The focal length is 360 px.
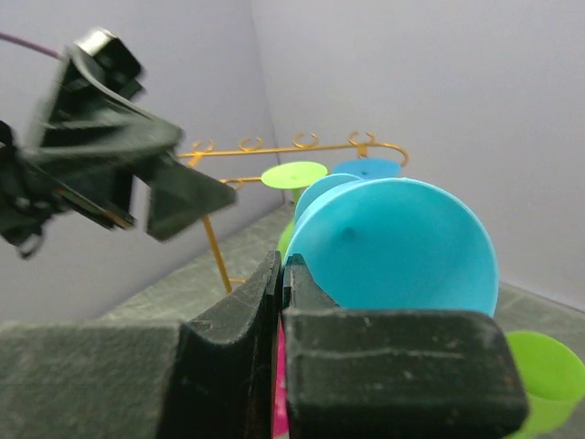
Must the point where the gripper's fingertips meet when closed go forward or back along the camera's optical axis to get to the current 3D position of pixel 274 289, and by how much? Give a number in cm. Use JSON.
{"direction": "back", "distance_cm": 4.4}

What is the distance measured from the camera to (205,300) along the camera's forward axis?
738 millimetres

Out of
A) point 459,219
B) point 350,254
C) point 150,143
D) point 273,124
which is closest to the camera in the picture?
point 459,219

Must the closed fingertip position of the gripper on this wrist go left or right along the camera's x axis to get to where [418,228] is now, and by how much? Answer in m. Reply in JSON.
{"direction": "right", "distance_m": 0.053}

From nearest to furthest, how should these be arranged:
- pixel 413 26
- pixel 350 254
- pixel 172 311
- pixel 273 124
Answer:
pixel 350 254 < pixel 413 26 < pixel 172 311 < pixel 273 124

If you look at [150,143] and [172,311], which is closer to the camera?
[150,143]

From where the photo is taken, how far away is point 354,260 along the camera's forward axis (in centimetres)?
17.0

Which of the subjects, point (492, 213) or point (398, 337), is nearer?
point (398, 337)

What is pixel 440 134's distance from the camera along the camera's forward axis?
2.133 ft

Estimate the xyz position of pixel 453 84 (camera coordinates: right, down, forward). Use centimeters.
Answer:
(25.6, -21.9, 59.0)

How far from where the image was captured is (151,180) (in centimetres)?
25.0

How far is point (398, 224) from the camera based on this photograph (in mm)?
156

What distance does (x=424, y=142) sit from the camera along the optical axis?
67.8cm

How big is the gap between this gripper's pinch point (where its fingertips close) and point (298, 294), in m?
0.055

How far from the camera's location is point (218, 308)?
0.289ft

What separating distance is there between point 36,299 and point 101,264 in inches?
4.86

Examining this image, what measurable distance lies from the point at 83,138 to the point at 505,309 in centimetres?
67.7

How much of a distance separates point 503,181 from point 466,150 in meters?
0.081

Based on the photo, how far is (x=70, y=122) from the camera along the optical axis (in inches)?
8.87

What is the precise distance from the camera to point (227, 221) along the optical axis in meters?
0.937

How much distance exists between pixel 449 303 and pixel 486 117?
53.3 centimetres

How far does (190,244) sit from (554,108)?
760 millimetres

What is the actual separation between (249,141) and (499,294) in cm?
65.4

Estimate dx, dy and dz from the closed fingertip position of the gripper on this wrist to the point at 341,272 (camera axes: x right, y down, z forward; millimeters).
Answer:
(23, 9, 18)

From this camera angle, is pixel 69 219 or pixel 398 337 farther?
pixel 69 219

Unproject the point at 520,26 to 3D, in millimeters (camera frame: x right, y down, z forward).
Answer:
(306, -264, 492)

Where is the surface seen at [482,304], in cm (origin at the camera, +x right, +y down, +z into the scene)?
(6.9, 3.3, 13.4)
